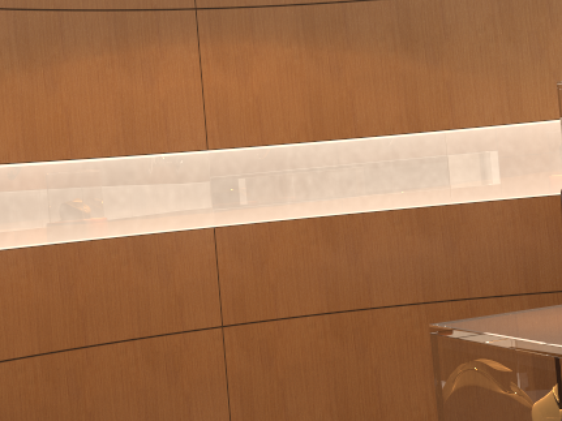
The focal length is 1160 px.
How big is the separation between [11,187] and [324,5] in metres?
1.89

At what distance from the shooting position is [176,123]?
19.8 feet

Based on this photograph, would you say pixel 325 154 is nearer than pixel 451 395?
No

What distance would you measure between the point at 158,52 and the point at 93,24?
1.19 feet

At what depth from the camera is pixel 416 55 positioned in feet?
20.4

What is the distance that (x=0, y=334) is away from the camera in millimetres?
5584

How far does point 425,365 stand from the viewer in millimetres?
6252

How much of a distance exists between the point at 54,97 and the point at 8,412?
4.95ft

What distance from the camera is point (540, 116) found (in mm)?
6128

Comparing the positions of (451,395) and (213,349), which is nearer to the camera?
(451,395)

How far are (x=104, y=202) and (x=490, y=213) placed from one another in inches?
80.1

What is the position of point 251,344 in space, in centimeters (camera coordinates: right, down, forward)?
(-15, 70, 614)

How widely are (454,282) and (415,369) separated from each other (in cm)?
51

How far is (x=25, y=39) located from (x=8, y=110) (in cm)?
36

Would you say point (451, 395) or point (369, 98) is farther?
point (369, 98)

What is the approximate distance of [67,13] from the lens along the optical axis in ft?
19.0

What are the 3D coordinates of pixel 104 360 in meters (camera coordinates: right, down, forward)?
(-0.86, 0.73, 5.86)

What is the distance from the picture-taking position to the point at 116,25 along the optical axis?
592 cm

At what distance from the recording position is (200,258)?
239 inches

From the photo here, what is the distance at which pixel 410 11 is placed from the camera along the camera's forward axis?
621cm

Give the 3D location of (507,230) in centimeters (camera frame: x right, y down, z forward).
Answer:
(122, 11, 619)
